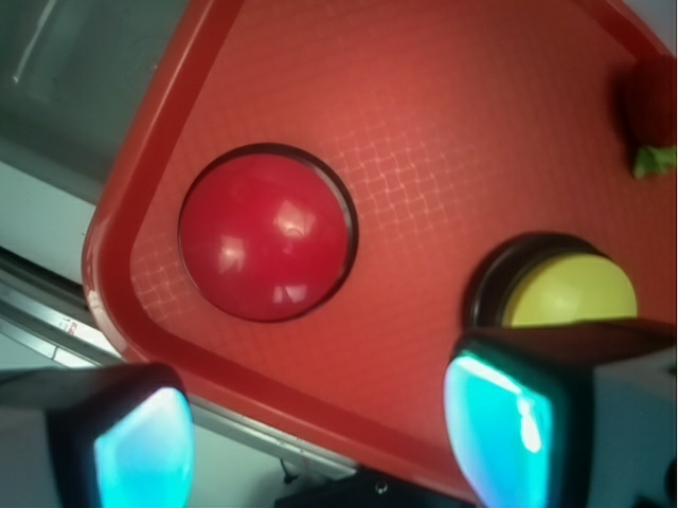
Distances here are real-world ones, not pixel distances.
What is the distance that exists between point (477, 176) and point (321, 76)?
0.304 ft

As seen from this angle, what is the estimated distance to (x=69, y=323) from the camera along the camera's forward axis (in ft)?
0.563

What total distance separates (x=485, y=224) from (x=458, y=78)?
0.075 m

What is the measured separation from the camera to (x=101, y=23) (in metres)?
0.162

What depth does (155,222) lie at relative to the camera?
0.566 feet

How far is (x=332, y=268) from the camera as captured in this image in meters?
0.146

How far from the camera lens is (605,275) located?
15.2 centimetres

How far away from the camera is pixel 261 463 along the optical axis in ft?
0.696

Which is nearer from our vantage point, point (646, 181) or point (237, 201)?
point (237, 201)

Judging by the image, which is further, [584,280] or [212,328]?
[212,328]

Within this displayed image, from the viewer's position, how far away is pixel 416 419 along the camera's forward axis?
19.5 cm

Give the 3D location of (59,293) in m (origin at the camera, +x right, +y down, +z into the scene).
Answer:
(-0.137, 0.018, 0.174)

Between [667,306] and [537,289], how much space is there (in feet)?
0.421

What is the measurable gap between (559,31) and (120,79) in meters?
0.228

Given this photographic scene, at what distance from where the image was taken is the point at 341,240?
0.144 meters

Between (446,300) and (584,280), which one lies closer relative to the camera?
(584,280)

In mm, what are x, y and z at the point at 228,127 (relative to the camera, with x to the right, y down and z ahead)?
(-45, -64, 168)

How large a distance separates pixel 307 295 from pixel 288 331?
4.5 cm

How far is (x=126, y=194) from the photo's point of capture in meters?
0.156

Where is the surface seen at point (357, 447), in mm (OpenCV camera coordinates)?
(19, 100, 183)

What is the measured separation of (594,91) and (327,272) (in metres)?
0.176
